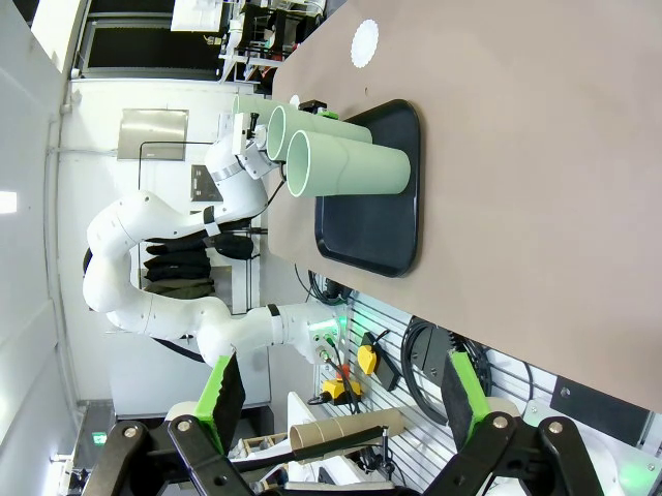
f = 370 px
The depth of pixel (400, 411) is 79.3 cm.
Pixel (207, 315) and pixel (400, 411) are 53.1 cm apart.
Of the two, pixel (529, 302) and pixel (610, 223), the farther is pixel (529, 302).
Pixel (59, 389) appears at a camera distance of 322.1 cm.
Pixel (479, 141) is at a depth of 39.6 cm.
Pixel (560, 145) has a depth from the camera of 29.8 cm.
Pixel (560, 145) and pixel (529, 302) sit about 15.9 cm from each other.
